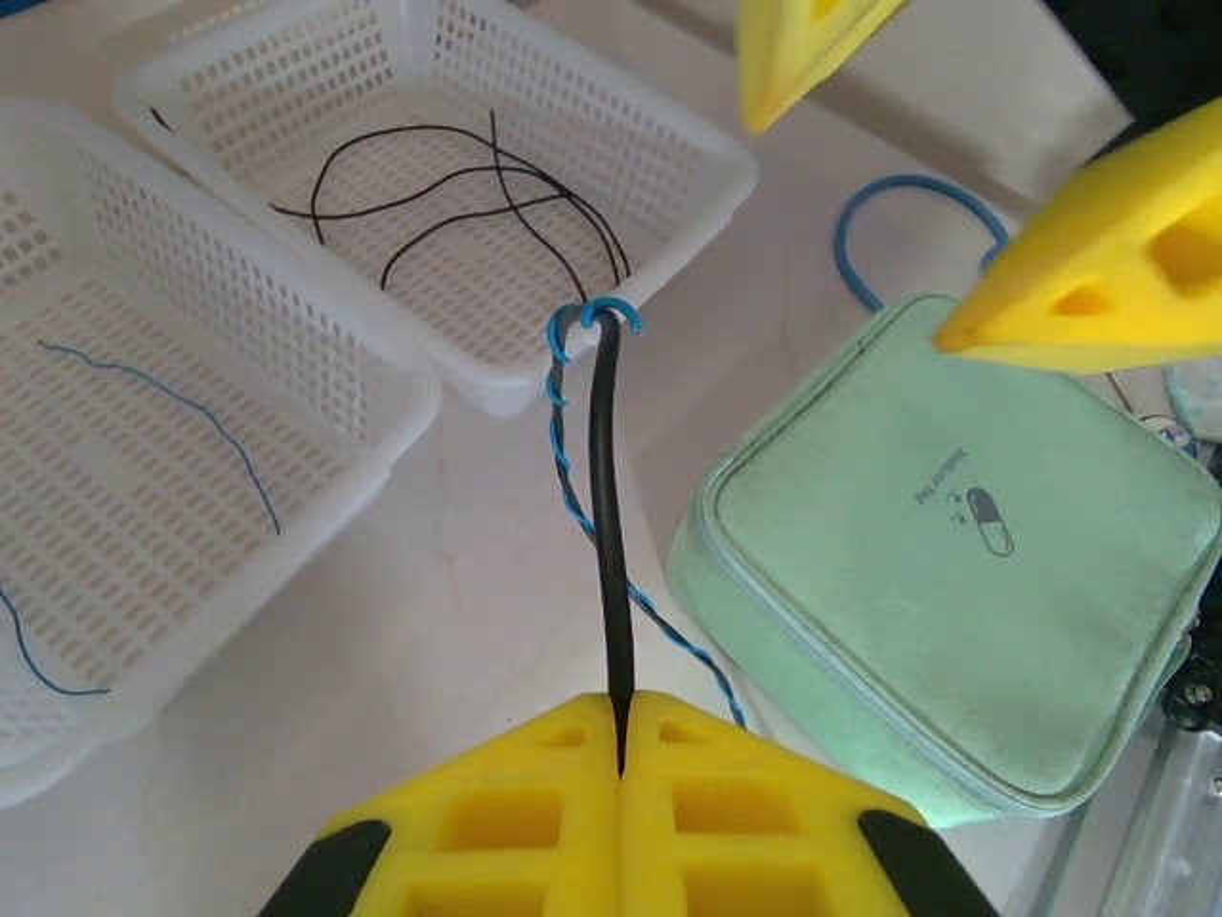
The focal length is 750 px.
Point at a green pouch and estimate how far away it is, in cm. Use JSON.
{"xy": [951, 558], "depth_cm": 38.5}
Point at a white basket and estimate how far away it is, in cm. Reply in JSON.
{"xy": [260, 94], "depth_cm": 53.1}
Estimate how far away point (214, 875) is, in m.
0.351
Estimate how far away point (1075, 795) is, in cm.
32.7
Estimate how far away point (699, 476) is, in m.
0.491
